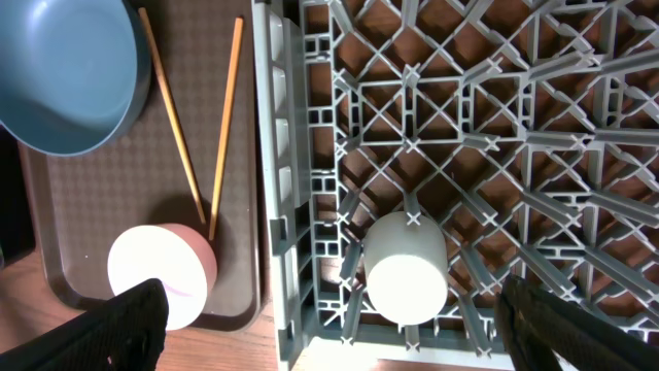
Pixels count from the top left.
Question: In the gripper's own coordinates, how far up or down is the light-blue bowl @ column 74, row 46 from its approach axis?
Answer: up 5.7 cm

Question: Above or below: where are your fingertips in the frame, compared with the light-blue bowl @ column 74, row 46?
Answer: below

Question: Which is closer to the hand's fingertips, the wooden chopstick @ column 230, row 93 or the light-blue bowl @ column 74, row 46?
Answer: wooden chopstick

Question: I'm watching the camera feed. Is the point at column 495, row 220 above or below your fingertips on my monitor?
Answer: above

